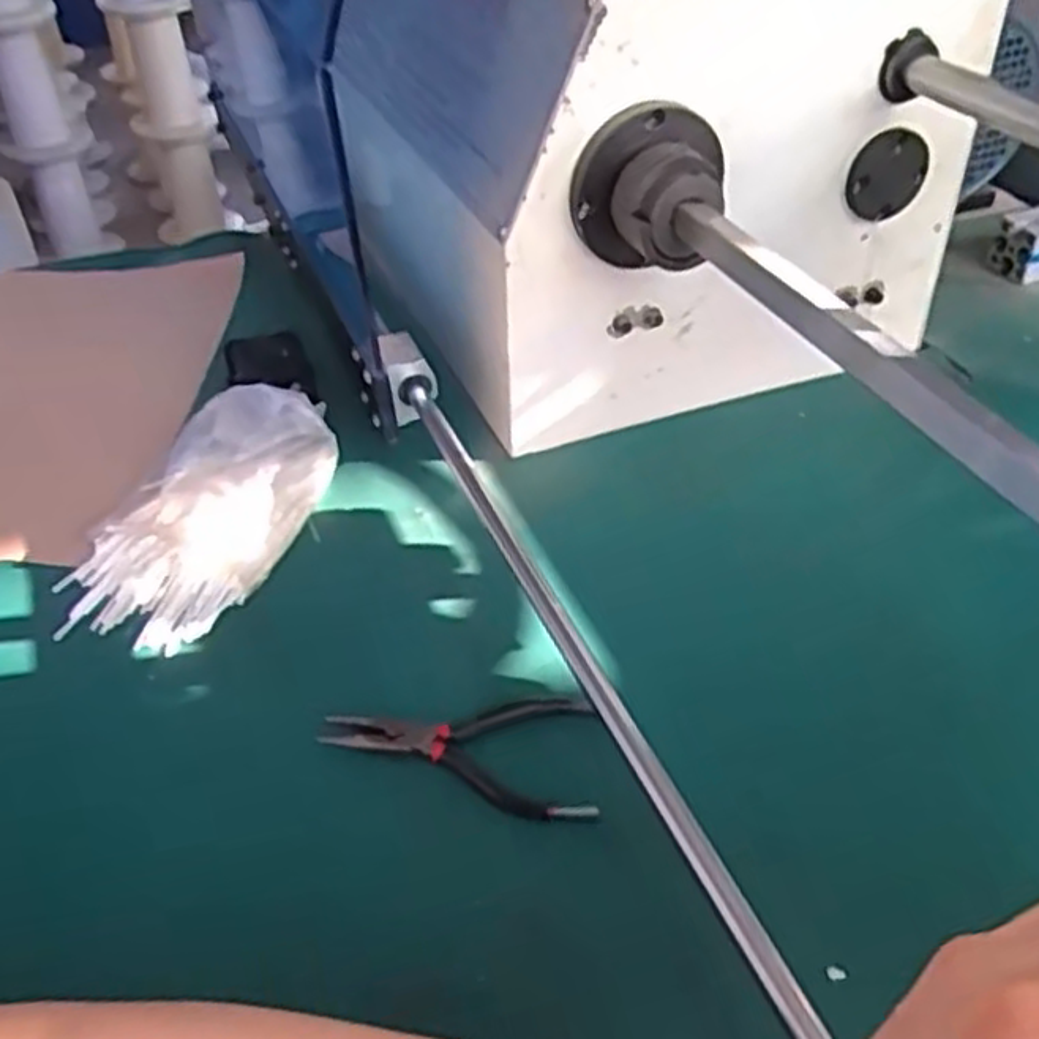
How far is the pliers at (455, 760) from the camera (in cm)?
45.0
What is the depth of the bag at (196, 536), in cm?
56.0
